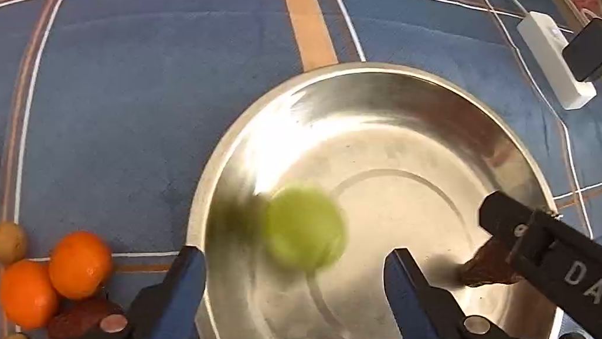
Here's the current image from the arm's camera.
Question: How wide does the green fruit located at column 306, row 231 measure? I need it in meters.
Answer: It's about 0.039 m across.

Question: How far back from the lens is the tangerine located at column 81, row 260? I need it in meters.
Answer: Around 0.143 m.

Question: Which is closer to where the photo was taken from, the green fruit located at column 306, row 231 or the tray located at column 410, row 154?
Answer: The green fruit, it seems.

